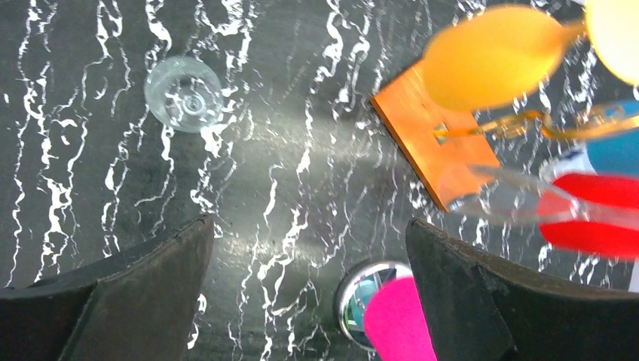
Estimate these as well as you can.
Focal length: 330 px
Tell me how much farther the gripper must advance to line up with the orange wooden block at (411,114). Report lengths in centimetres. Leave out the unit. 29.2
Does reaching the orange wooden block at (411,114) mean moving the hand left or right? right
